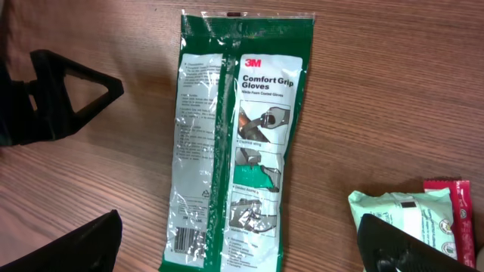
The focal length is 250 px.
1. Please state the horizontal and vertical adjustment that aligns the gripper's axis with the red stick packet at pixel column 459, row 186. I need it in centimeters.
Move 18.8 centimeters to the right and 5.5 centimeters down.
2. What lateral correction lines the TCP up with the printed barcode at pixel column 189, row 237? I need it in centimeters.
Roughly 5.7 centimeters to the left.
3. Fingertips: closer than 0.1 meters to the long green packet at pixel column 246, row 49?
No.
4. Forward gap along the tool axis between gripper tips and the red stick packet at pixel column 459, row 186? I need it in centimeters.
The red stick packet at pixel column 459, row 186: 10.1 centimeters.
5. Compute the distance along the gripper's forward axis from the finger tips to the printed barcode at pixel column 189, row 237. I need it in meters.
0.131 meters more.
